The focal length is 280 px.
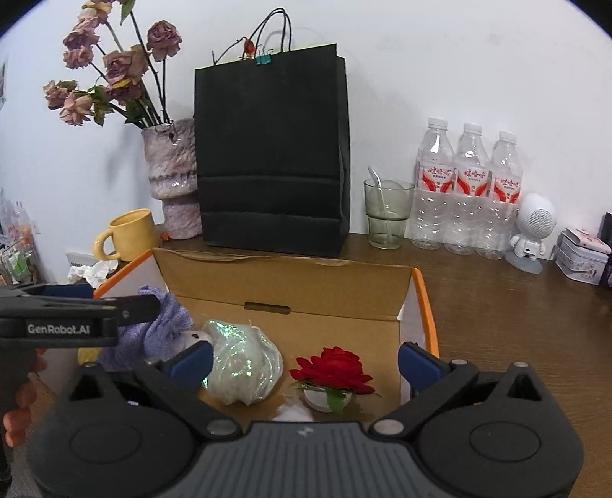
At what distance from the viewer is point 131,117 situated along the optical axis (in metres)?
0.408

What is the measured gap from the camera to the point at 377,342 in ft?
0.930

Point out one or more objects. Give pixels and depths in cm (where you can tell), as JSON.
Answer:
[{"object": "shimmery bag", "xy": [241, 360], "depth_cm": 20.2}, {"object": "glass", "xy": [386, 215]}]

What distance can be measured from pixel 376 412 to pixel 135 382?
195 millimetres

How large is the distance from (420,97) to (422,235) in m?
0.244

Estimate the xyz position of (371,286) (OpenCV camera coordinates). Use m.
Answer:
(0.067, 0.011, 0.293)

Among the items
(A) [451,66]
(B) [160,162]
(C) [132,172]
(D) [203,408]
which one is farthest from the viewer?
(C) [132,172]

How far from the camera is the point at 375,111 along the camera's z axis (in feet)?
1.383

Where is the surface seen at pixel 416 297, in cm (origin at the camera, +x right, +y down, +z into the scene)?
(10.0, 1.9, 24.5)

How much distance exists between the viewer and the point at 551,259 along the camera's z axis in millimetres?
431

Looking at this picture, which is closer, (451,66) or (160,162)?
(451,66)

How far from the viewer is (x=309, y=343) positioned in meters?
0.288

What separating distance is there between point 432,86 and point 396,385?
1.501 ft

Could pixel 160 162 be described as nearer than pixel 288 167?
No

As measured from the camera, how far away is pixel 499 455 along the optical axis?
39 millimetres

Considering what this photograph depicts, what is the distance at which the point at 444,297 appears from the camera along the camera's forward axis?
34.7 centimetres

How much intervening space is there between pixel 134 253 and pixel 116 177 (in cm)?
38.6

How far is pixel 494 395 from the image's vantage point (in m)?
0.062
